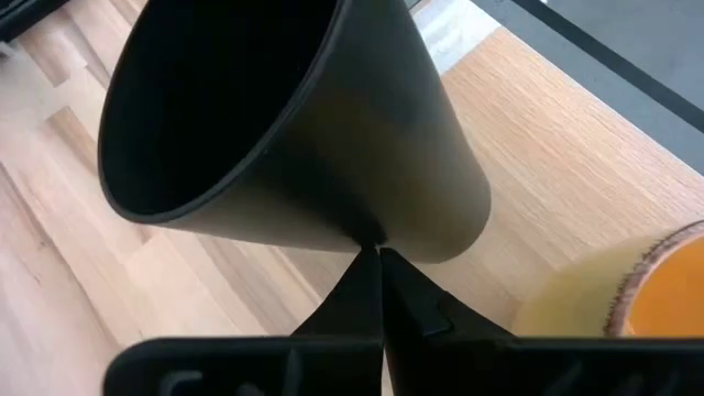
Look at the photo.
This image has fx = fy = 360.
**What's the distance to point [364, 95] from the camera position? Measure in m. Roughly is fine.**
Somewhere near 0.07 metres.

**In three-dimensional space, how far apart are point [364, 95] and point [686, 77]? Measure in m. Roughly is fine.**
Roughly 1.73 metres in a straight line.

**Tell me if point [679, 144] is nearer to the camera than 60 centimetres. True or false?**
false

